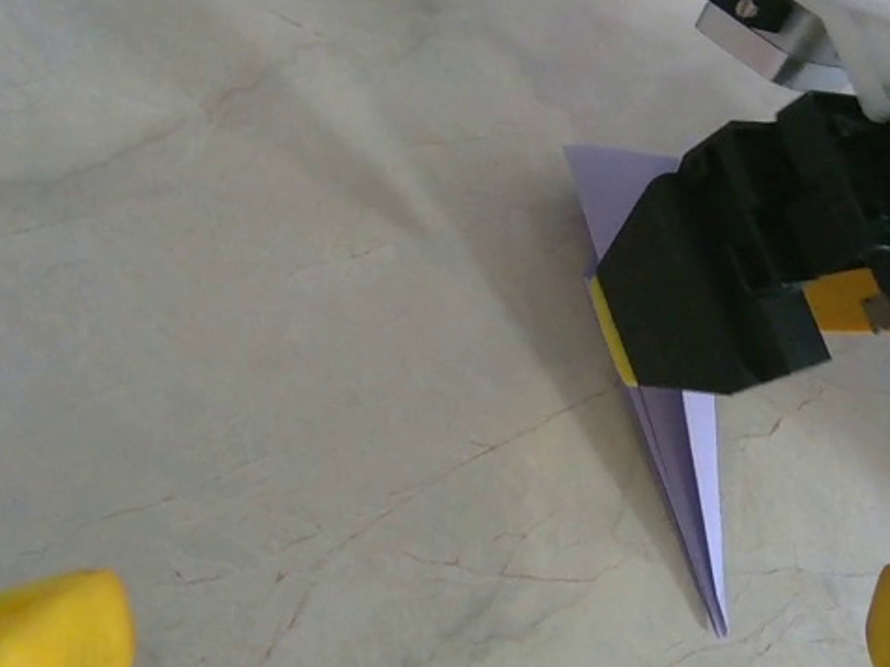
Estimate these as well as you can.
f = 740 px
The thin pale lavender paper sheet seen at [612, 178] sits 235mm from the gripper's fingertips.
